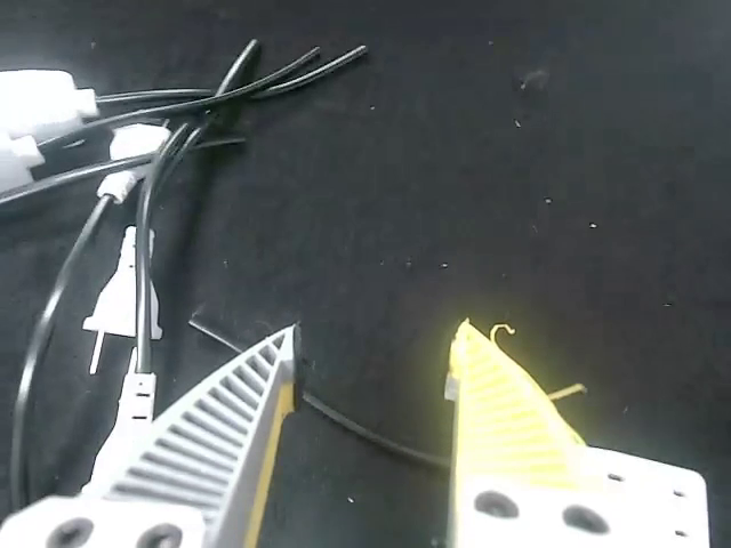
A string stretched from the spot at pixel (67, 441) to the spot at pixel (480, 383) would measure 144 mm.
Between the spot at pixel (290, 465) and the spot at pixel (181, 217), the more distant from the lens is the spot at pixel (181, 217).
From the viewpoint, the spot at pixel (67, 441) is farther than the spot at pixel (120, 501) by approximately 100 mm.
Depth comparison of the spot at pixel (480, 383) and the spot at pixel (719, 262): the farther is the spot at pixel (719, 262).
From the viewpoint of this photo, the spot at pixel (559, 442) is 87 mm away.
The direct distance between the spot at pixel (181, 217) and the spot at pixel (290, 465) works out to 109 mm.
